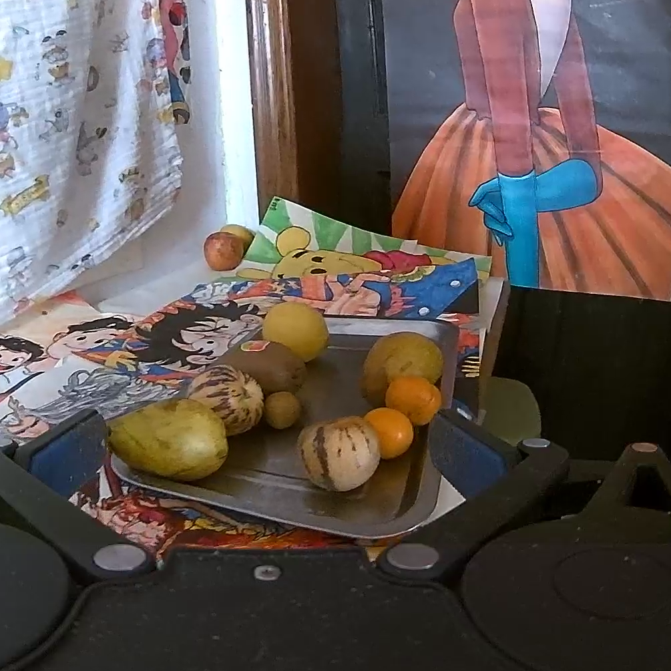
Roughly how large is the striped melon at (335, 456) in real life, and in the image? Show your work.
Physical size: about 4.3 cm
Edges: (304, 463), (379, 447)
Size in pixels = sqrt((379 - 304)^2 + (463 - 447)^2) = 77 px
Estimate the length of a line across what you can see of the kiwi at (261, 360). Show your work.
Physical size: about 5.5 cm
Edges: (240, 345), (299, 387)
Size in pixels = sqrt((299 - 240)^2 + (387 - 345)^2) = 72 px
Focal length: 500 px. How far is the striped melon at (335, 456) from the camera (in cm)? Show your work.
Distance from the camera = focal length * physical size / size in pixels = 500 * 4.3 / 77 = 27.9 cm
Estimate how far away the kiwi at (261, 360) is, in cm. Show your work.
Distance from the camera = focal length * physical size / size in pixels = 500 * 5.5 / 72 = 38.2 cm
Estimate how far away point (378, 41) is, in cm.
88.1
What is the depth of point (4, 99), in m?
0.456
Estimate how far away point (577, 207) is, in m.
0.788
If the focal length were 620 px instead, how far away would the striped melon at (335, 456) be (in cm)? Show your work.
Distance from the camera = focal length * physical size / size in pixels = 620 * 4.3 / 77 = 34.6 cm
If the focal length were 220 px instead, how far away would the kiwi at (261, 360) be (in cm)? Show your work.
Distance from the camera = focal length * physical size / size in pixels = 220 * 5.5 / 72 = 16.8 cm
